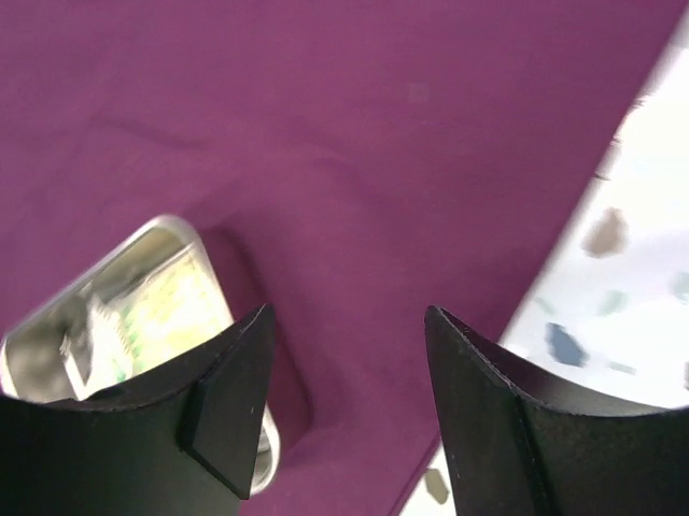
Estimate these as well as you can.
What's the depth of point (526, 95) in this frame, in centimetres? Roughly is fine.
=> 19 cm
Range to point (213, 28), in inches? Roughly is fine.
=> 10 in
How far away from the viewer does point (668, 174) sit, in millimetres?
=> 168 mm
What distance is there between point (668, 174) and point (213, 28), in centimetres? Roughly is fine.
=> 26 cm
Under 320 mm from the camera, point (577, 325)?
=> Yes
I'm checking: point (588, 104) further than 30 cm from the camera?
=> No
